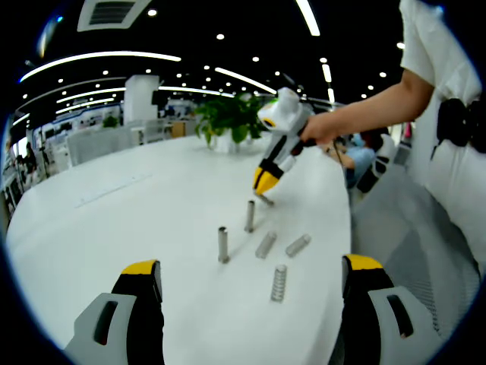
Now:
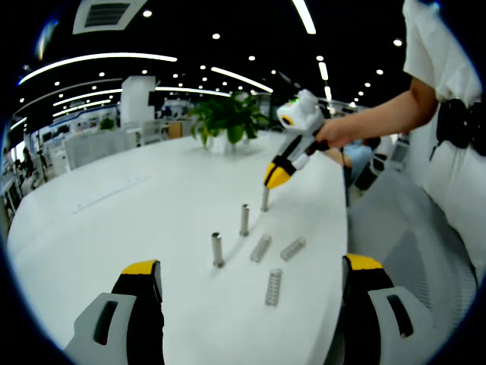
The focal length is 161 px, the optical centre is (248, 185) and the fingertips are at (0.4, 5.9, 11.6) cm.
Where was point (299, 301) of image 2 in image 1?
[304, 297]
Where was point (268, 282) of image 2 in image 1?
[273, 278]
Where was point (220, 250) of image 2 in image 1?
[226, 245]
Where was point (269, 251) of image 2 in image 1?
[274, 247]
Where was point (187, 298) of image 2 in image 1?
[192, 294]
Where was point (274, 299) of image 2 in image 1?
[280, 295]
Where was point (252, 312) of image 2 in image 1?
[257, 309]
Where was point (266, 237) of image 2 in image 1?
[271, 234]
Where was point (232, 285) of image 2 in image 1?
[237, 281]
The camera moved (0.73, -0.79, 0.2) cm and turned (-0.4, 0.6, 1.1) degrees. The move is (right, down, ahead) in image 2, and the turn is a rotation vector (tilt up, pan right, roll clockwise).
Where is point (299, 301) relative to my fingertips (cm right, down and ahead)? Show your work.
Match in image 1: (304, 297)
Lens distortion: too large to triangulate
Depth: about 15.8 cm
Right of the camera: about 6.5 cm
Down from the camera: about 14.6 cm
Offset = (right, down, depth) - fingertips = (6.5, 14.6, 15.8) - (0.4, 5.9, 11.6) = (6.1, 8.7, 4.2) cm
Between the fingers? no
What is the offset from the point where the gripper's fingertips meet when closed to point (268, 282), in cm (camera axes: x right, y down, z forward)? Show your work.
Match in image 1: (273, 278)
Lens distortion: too large to triangulate
Depth: about 18.7 cm
Right of the camera: about 2.7 cm
Down from the camera: about 12.9 cm
Offset = (right, down, depth) - fingertips = (2.7, 12.9, 18.7) - (0.4, 5.9, 11.6) = (2.3, 7.0, 7.1) cm
Between the fingers? no
